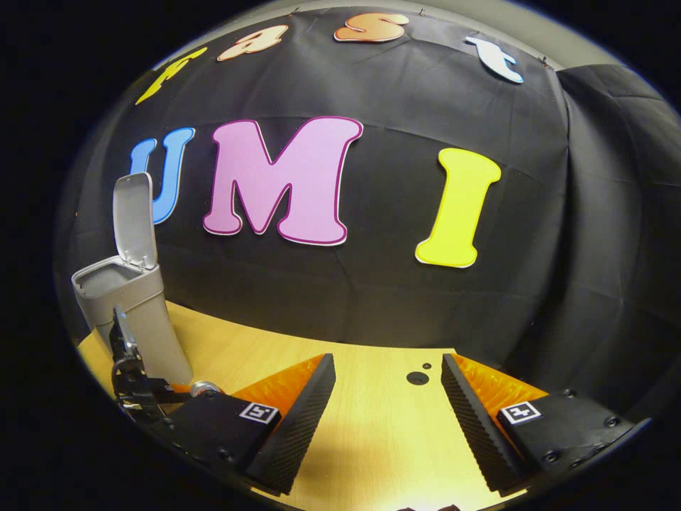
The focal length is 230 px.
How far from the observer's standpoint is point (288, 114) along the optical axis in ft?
1.255

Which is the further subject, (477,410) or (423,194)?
(423,194)

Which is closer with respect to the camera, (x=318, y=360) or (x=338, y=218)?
(x=318, y=360)

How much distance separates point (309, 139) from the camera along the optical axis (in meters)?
0.396

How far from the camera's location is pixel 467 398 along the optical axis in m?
0.072

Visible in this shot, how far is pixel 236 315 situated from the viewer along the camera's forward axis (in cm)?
59.9

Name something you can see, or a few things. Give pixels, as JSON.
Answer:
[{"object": "bin", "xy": [133, 312]}]

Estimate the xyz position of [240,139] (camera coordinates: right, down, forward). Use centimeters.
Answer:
(-23.3, -28.3, 40.0)

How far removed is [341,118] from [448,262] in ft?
1.414

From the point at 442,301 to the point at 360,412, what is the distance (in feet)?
1.191

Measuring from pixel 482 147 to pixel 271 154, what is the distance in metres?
0.458

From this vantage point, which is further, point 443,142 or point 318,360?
point 443,142

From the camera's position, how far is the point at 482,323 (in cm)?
53.7

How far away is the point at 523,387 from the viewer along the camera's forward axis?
0.208ft

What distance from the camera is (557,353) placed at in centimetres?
36.2

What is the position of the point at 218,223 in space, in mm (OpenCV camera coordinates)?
(-293, -84, 475)

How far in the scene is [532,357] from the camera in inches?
17.76

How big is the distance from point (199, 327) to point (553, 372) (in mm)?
1070
